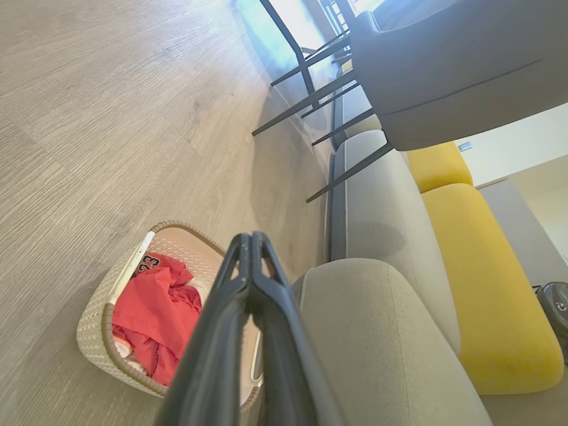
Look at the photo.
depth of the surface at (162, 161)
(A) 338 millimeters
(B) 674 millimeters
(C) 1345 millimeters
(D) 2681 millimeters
B
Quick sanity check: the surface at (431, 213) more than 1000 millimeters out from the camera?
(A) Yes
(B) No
A
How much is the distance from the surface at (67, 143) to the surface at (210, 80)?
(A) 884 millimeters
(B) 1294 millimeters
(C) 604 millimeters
C
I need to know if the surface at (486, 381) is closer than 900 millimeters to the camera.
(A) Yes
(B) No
B
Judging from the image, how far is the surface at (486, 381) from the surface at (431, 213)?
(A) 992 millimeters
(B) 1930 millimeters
A
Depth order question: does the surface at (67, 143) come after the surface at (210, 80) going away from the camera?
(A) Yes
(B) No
B
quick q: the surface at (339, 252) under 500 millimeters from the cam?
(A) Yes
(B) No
B
